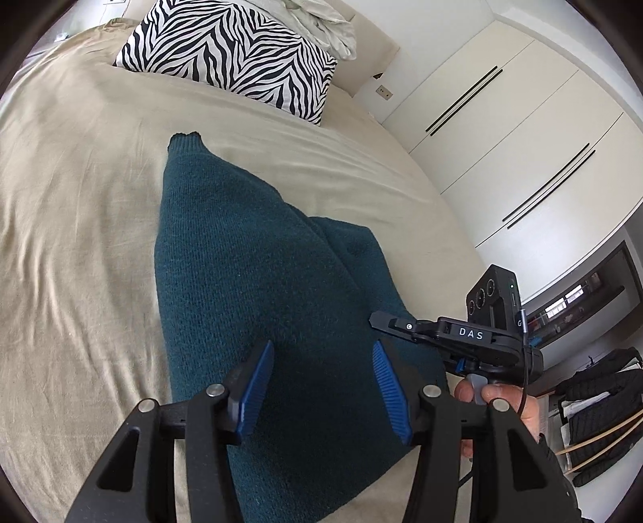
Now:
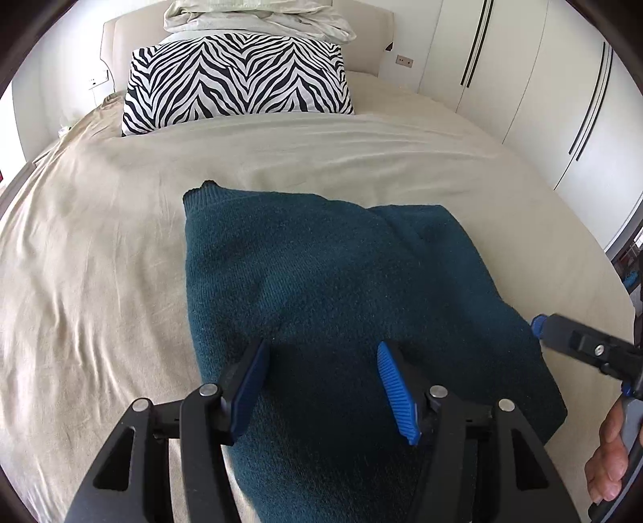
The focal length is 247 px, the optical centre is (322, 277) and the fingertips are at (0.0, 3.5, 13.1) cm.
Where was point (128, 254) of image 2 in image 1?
[95, 183]
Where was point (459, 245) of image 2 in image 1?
[376, 263]
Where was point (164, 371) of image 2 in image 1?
[109, 301]
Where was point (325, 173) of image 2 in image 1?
[280, 171]
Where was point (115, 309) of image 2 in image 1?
[71, 231]
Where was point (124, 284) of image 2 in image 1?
[85, 209]
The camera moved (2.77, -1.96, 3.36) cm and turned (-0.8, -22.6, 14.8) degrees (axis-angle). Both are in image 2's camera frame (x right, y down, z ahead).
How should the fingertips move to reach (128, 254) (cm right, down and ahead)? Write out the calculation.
Same point in image 1: (95, 183)
Lens distortion: too large to triangulate
Depth by eye: about 18.0 cm
Right of the camera: about -18.4 cm
Down from the camera: about -2.2 cm
From the fingertips = (right, down, depth) - fingertips = (-18.4, -2.2, 18.0) - (0.0, 3.5, 13.1) = (-18.4, -5.7, 4.9) cm
If I closed now, would that point be between the fingertips? no
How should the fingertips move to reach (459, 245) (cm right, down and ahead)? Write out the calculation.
Same point in image 1: (376, 263)
Lens distortion: too large to triangulate
Depth by eye: about 19.9 cm
Right of the camera: about 12.5 cm
Down from the camera: about -2.9 cm
From the fingertips = (right, down, depth) - fingertips = (12.5, -2.9, 19.9) - (0.0, 3.5, 13.1) = (12.5, -6.4, 6.8) cm
If I closed now, would that point be between the fingertips? no
